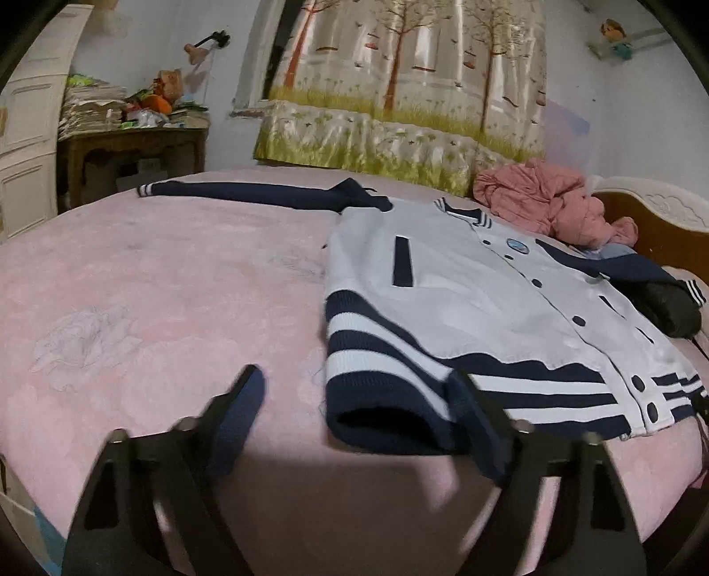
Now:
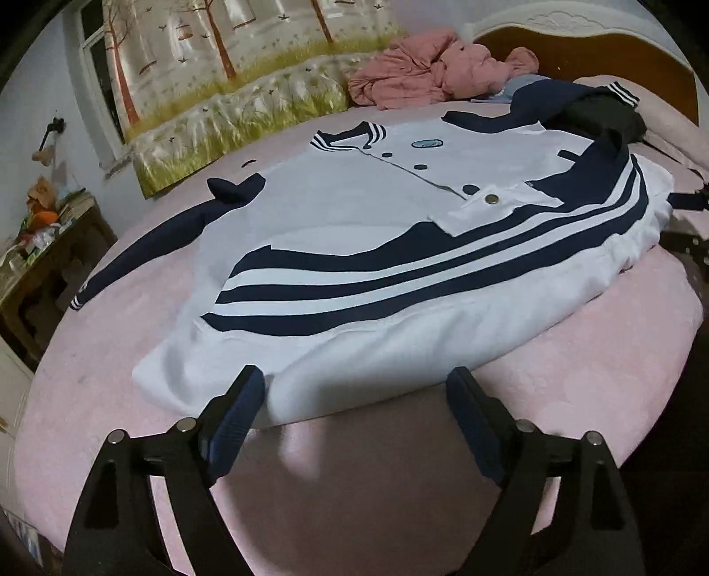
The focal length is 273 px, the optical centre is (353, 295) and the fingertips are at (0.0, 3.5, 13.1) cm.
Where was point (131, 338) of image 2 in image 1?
[221, 251]
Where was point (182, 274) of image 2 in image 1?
[306, 236]
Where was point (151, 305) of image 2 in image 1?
[259, 240]
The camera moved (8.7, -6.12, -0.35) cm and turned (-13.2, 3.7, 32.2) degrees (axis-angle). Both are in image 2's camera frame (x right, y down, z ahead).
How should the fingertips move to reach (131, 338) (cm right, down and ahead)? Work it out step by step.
Match in image 1: (221, 251)
Lens distortion: too large to triangulate
Estimated depth: about 21.7 cm
Right of the camera: about -23.7 cm
Down from the camera: about 4.6 cm
From the fingertips = (right, down, depth) - fingertips = (-23.7, 4.6, 21.7) - (0.0, 3.5, 13.1) = (-23.7, 1.1, 8.6) cm
Between the fingers? no
